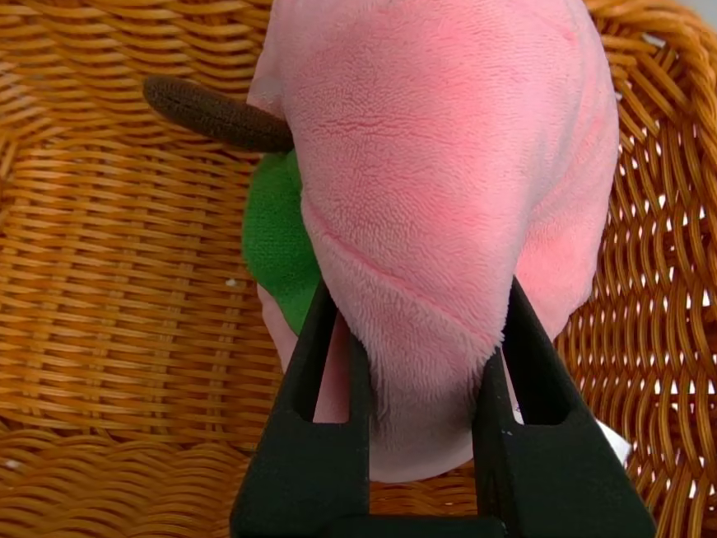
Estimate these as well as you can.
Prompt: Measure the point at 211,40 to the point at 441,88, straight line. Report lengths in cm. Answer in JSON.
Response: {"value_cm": 12.2}

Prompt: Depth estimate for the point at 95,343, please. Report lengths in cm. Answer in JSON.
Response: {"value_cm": 21.2}

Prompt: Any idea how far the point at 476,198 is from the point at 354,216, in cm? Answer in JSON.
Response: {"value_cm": 2.1}

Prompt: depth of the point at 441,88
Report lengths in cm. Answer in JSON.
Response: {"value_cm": 9.3}

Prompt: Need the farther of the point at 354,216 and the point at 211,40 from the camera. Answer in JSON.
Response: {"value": "point at 211,40"}

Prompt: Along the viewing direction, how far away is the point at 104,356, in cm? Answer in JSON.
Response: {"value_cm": 21.1}

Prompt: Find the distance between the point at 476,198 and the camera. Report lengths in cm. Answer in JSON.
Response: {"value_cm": 9.2}

